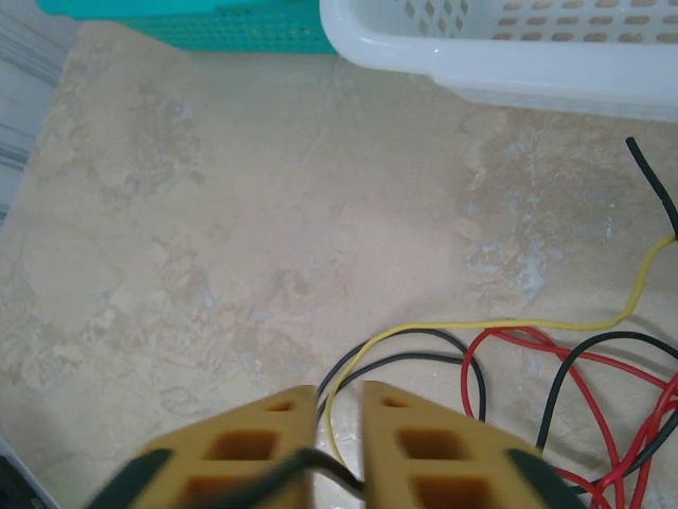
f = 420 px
[request] Distance of pixel x=112, y=90 from the lens (cm)?
[reply] 42.3
[request] From where this photo was taken, how far away is pixel x=640, y=297 (cm)?
[reply] 19.5
[request] What's the depth of pixel x=489, y=442 in this frame (cm)?
[reply] 6.6
[request] In this image, is pixel x=242, y=443 over 20 cm away from the camera? True or false?
[reply] False.
